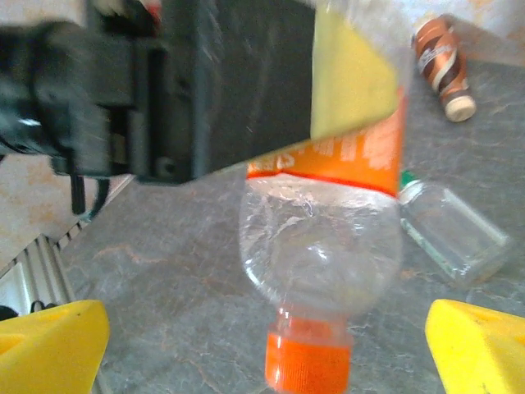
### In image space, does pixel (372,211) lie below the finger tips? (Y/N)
N.

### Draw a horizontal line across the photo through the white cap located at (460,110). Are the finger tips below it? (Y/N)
Y.

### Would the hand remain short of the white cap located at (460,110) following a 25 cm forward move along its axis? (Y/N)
Y.

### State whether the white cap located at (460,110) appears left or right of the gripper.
right

